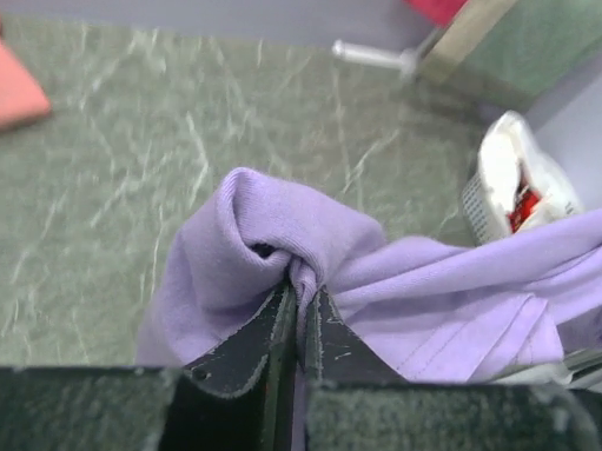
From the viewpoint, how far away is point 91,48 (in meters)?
0.683

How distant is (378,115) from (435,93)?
0.189 metres

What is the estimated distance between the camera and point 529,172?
2.615 ft

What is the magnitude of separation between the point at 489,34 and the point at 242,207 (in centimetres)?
67.1

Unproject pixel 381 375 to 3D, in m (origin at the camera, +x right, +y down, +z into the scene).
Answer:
(0.014, 0.026, 0.078)

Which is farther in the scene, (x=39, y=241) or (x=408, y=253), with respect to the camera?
(x=39, y=241)

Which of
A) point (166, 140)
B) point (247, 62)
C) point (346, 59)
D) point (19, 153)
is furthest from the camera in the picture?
point (346, 59)

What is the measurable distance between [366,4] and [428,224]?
41.7cm

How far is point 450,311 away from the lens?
0.647 ft

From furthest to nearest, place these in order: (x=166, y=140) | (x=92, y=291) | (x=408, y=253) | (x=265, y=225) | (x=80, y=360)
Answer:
(x=166, y=140) > (x=92, y=291) > (x=80, y=360) > (x=408, y=253) > (x=265, y=225)

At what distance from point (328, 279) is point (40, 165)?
54.4 centimetres

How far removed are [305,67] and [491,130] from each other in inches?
13.70

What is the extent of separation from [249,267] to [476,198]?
0.741 meters

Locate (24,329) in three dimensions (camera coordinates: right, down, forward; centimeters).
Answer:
(-28.9, 10.9, 49.1)

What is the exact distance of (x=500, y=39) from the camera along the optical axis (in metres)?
0.675

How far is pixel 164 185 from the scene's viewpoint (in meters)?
0.629

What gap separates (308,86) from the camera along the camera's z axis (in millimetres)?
823

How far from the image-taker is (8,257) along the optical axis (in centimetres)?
51.7

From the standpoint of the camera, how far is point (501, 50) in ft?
2.269

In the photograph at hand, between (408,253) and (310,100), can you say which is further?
(310,100)

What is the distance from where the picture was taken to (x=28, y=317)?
1.633 ft

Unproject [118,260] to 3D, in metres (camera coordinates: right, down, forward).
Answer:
(-0.217, 0.042, 0.560)

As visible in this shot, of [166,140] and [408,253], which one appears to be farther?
[166,140]
